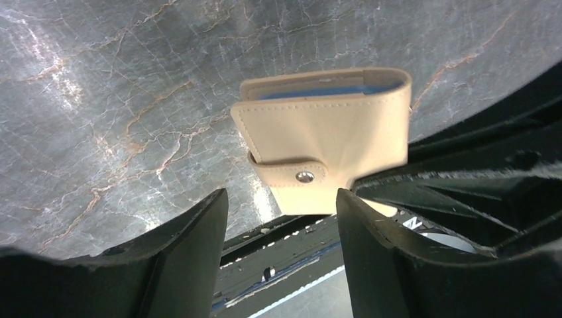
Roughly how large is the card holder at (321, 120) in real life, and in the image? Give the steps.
Actual size ≈ 7.5 cm
Edges: (249, 147), (407, 137)
Size in the image = √((407 − 249)² + (147 − 137)²) = 158 px
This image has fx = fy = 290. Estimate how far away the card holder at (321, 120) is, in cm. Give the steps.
Depth = focal length × actual size ÷ size in the image = 290 × 7.5 ÷ 158 = 13.8 cm
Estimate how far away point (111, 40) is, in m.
0.18
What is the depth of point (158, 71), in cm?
20.2
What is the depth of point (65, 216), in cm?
22.2
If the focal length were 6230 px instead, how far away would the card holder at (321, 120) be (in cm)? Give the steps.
Depth = focal length × actual size ÷ size in the image = 6230 × 7.5 ÷ 158 = 295.7 cm
